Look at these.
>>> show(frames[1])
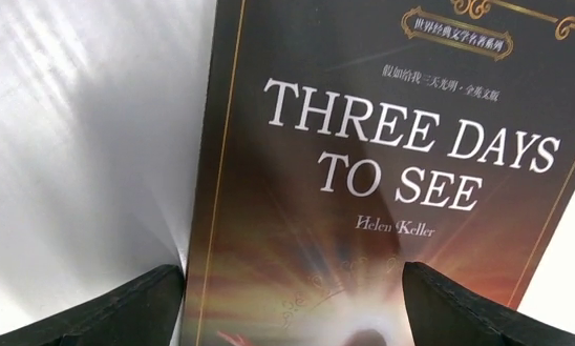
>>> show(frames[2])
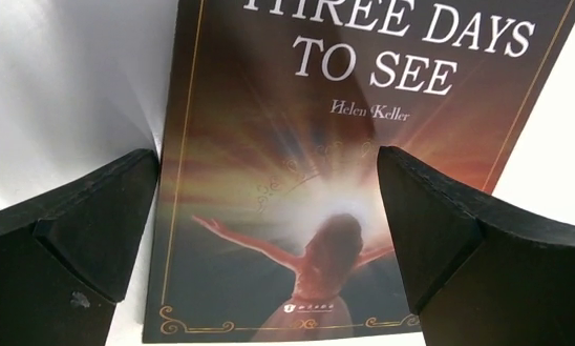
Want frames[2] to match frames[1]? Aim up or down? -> up
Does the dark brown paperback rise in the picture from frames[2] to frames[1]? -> no
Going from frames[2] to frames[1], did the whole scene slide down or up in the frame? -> down
